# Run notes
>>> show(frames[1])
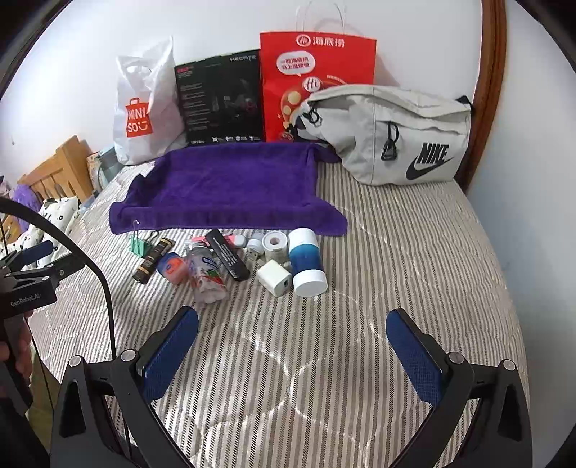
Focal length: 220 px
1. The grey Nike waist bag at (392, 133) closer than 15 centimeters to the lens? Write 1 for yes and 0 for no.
0
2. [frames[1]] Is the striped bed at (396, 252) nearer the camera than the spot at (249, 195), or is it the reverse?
striped bed at (396, 252)
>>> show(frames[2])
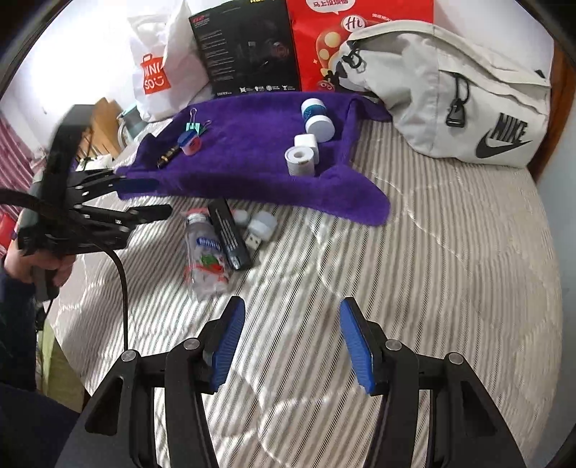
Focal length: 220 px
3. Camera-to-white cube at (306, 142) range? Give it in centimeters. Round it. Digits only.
23
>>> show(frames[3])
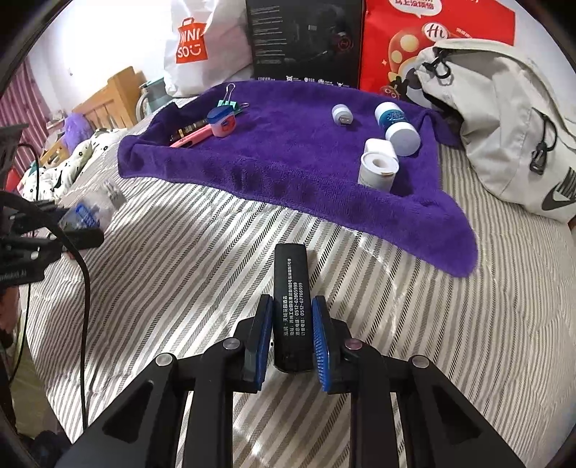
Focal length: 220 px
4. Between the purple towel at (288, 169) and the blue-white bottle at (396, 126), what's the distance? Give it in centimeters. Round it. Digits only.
13
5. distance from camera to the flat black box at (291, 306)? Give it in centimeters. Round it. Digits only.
12
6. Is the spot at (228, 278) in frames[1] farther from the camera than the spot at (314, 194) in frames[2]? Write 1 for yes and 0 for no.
1
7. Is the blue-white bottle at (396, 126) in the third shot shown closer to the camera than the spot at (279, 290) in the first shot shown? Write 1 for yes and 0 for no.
1
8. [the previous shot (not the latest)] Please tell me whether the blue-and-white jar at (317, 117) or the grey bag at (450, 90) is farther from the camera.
blue-and-white jar
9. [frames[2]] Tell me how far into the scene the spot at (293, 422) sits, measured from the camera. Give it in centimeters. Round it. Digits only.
13
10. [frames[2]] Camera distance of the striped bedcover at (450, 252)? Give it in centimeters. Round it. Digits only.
18
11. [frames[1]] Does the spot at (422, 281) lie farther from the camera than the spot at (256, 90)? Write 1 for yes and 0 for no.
0
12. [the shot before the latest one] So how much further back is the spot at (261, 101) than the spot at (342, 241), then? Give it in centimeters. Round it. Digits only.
12
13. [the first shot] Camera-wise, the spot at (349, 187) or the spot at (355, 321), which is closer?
spot at (355, 321)
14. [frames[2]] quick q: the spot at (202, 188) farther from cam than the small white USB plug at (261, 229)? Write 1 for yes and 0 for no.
1
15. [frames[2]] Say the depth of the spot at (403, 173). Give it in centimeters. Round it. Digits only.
23
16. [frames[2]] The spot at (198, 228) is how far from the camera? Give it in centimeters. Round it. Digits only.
20
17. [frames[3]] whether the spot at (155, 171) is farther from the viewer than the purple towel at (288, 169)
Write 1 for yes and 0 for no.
1
